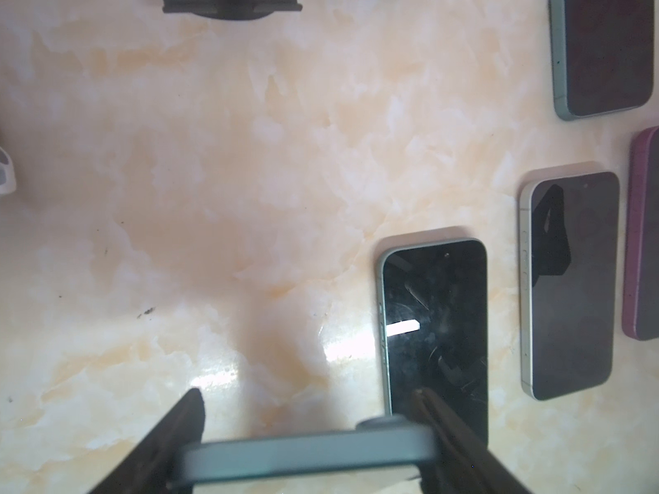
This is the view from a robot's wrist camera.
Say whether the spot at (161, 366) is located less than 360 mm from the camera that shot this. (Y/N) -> Y.
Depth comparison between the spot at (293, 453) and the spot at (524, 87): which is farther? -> The spot at (524, 87).
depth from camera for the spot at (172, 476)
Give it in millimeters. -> Roughly 64 mm.
